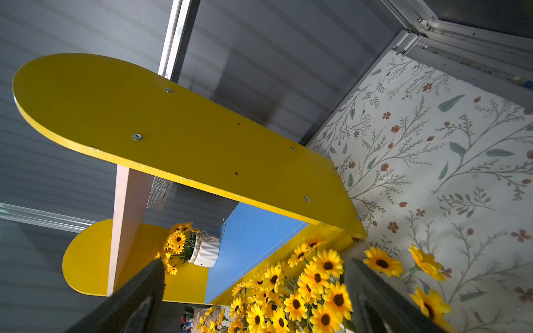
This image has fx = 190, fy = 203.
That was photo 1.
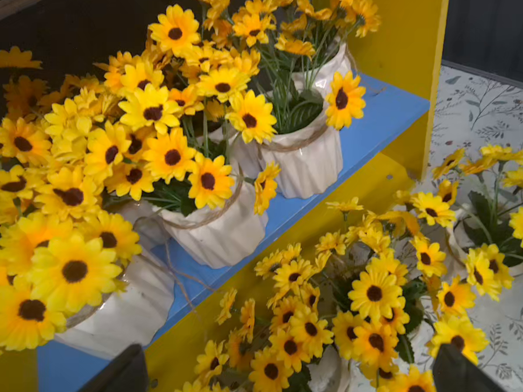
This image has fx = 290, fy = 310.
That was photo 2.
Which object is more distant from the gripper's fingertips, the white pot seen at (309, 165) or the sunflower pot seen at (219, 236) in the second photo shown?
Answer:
The white pot.
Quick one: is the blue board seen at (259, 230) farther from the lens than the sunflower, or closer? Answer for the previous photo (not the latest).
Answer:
Farther.
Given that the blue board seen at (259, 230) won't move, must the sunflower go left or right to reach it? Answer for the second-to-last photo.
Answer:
Left.
